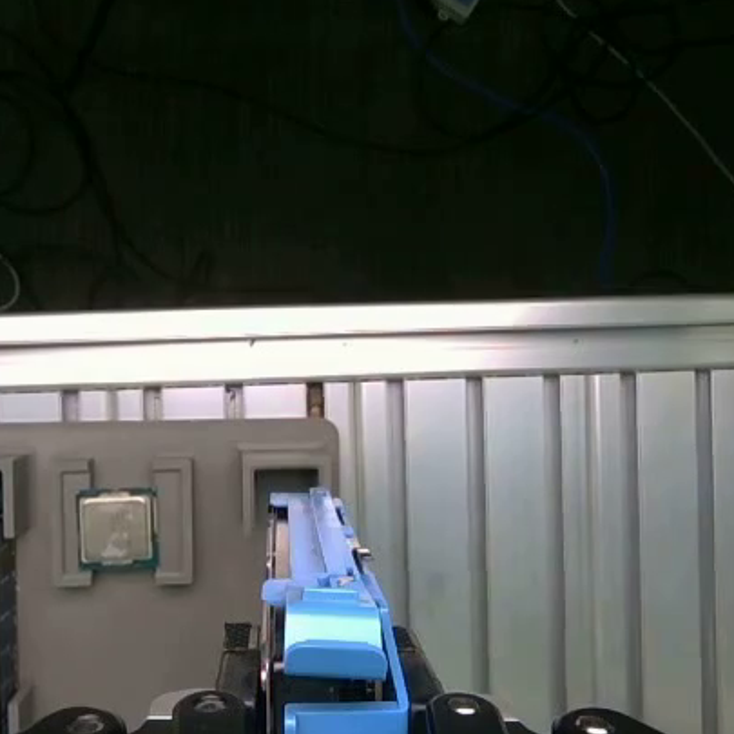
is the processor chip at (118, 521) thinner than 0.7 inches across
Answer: No.
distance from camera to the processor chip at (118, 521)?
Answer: About 0.329 meters.
